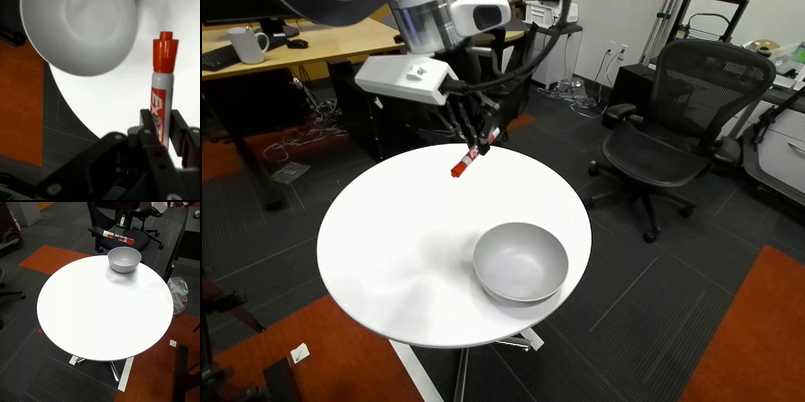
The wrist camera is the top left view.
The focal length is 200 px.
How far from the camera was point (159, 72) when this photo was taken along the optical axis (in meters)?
0.145

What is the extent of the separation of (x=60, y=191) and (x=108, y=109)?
1.227 ft

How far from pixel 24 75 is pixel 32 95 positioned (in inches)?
6.04

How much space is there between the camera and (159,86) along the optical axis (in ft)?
0.480

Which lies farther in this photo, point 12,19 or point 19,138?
point 19,138

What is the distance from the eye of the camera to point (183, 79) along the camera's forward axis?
1.212 ft

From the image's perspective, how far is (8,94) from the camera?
1489 mm

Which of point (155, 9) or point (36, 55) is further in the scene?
point (36, 55)

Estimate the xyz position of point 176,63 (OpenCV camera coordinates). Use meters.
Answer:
(0.138, -0.066, 0.357)

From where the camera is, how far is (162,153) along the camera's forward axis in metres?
0.095

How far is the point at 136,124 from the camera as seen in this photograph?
459 millimetres

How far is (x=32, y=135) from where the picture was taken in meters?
1.670

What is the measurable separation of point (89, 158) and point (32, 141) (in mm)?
1721

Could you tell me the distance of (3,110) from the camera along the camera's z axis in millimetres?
1591

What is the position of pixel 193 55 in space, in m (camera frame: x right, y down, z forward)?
(0.162, -0.077, 0.342)

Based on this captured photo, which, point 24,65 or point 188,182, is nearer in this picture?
point 188,182

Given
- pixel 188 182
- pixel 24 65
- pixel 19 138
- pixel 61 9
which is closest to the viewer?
pixel 188 182

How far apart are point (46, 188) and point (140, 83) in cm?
33.7

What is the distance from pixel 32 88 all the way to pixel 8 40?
35.8 cm

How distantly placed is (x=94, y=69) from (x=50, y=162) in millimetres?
1643

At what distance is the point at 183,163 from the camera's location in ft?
0.423

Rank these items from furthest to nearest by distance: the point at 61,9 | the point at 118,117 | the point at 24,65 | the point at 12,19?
1. the point at 24,65
2. the point at 12,19
3. the point at 118,117
4. the point at 61,9

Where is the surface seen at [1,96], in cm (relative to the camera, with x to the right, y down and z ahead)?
(-68.4, -2.4, 151.8)
